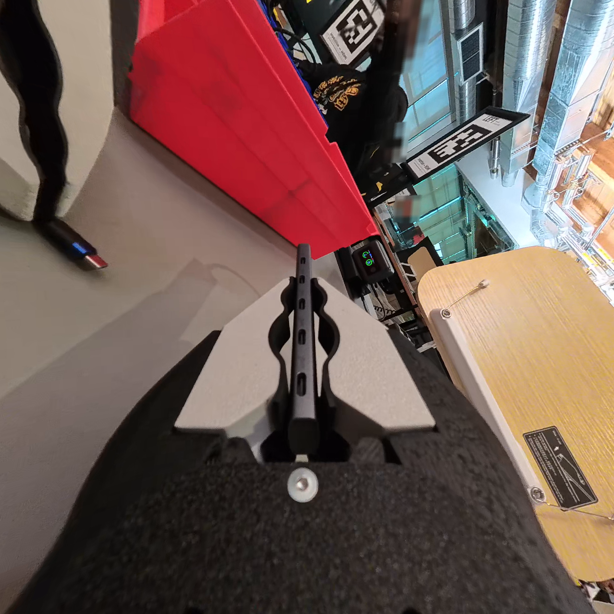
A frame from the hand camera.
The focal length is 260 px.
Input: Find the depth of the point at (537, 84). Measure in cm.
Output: approx. 315.2 cm
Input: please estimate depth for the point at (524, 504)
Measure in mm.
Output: approx. 50 mm
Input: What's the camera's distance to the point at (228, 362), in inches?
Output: approx. 3.2 in
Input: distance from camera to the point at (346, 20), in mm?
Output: approx. 1277 mm
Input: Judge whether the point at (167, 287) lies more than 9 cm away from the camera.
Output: yes
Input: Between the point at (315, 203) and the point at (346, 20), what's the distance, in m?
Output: approx. 1.645 m
